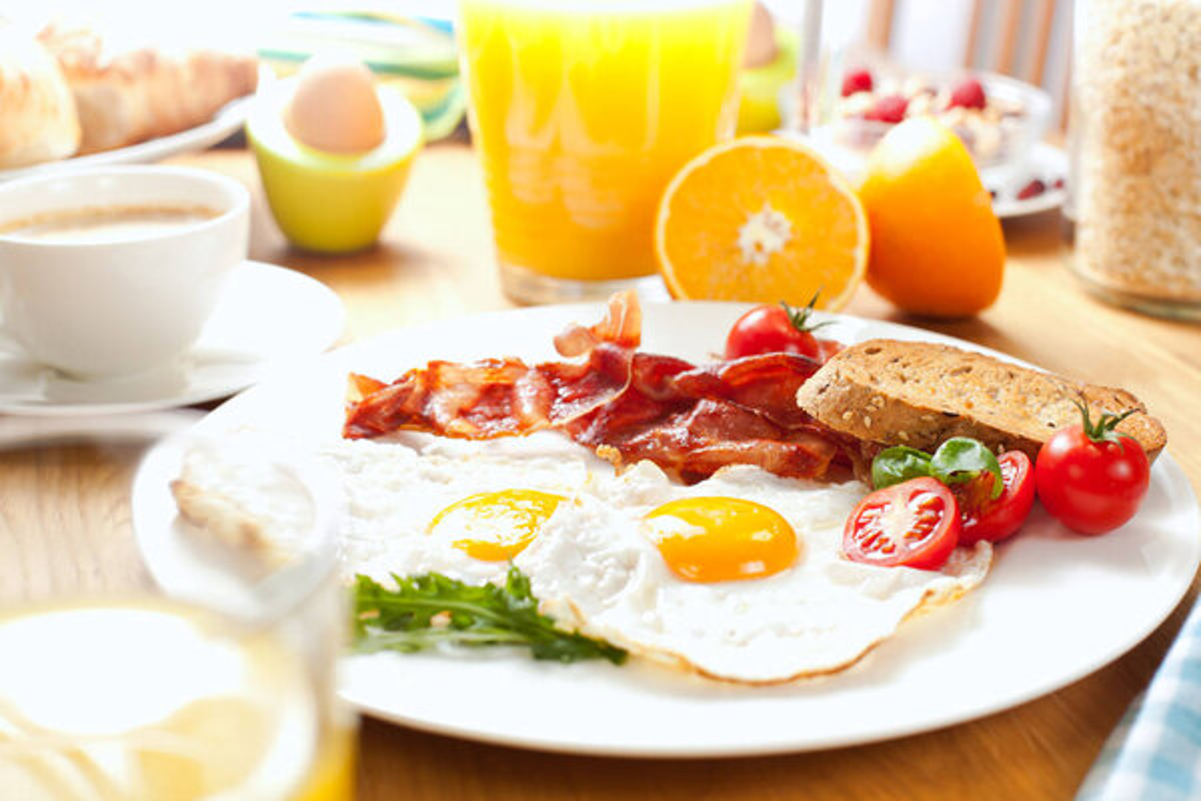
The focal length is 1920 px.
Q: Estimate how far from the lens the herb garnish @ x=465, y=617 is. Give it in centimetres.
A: 45.4 cm
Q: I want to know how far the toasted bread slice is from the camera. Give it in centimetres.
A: 54.2 cm
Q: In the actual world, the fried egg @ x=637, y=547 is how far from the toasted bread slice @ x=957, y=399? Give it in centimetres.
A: 11.6 cm
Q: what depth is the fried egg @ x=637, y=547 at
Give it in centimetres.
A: 48.1 cm
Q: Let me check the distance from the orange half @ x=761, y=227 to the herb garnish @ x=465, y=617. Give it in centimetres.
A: 23.9 cm
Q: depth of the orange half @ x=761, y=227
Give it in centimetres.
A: 64.8 cm
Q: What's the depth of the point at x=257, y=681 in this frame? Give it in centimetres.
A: 35.4 cm
